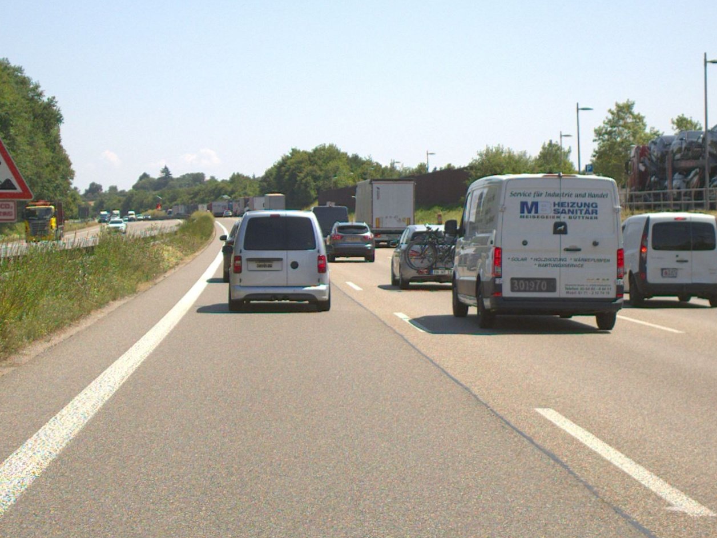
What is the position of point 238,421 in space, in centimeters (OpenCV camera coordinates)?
(-95, 119, 1540)

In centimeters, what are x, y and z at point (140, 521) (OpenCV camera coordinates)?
(-112, 129, 1004)

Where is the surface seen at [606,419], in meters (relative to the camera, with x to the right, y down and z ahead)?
(1.99, 1.20, 15.83)

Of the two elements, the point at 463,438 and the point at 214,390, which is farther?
the point at 214,390

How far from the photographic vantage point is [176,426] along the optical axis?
586 inches

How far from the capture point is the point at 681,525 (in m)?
10.3

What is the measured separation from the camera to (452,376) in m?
20.0

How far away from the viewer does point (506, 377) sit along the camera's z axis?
20.0 meters

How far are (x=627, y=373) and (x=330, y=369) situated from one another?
3.16 meters

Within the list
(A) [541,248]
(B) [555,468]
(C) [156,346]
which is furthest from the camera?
(A) [541,248]

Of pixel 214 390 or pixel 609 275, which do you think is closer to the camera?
pixel 214 390

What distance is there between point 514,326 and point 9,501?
1785cm

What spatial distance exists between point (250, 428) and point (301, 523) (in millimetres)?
4643

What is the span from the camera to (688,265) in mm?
36199

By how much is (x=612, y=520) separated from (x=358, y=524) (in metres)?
1.37

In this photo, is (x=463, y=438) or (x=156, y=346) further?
(x=156, y=346)

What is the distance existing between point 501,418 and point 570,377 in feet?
13.9

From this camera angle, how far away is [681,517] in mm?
10568

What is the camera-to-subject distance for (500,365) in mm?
21585

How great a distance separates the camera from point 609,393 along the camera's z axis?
60.2 ft

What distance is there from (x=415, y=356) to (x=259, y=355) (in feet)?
6.00

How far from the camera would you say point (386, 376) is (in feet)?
65.1

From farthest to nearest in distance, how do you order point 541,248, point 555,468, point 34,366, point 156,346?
point 541,248 > point 156,346 > point 34,366 > point 555,468
